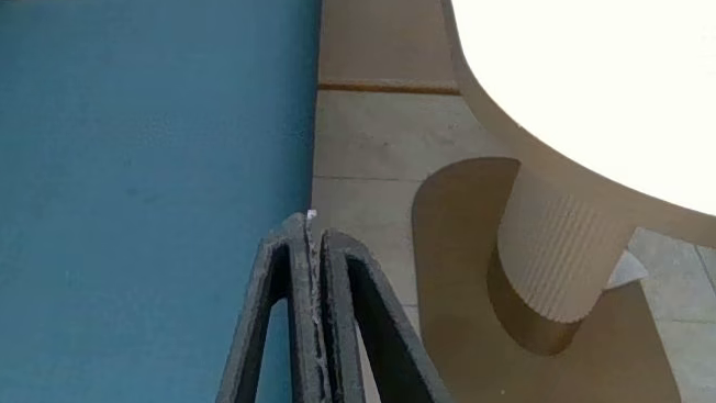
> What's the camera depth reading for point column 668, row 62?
around 467mm
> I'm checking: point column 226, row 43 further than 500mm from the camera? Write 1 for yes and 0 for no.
1
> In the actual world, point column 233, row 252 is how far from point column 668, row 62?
around 415mm
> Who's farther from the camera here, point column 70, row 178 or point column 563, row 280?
point column 563, row 280
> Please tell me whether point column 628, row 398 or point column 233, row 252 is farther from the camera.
point column 628, row 398
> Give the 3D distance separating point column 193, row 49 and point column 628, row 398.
around 890mm
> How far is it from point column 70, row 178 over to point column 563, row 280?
around 746mm
